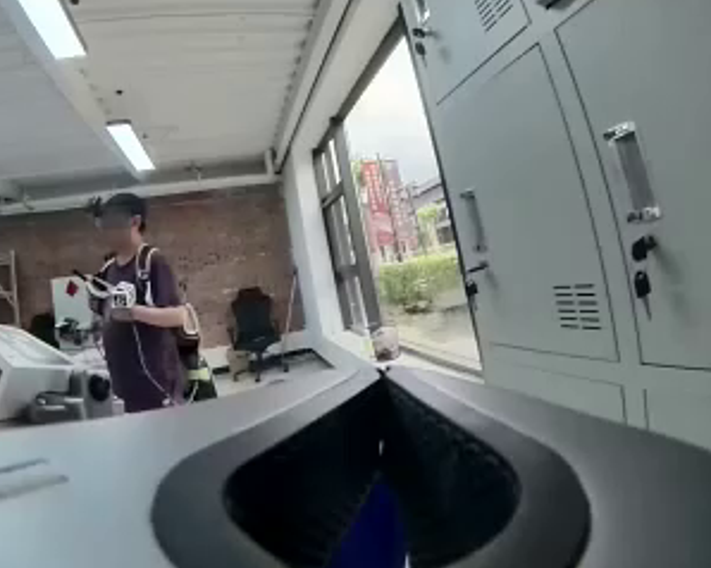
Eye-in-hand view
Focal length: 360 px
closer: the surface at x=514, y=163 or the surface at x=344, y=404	the surface at x=344, y=404
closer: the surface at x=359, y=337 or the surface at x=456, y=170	the surface at x=456, y=170
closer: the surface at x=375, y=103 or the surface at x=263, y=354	the surface at x=375, y=103
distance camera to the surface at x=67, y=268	4.32 m
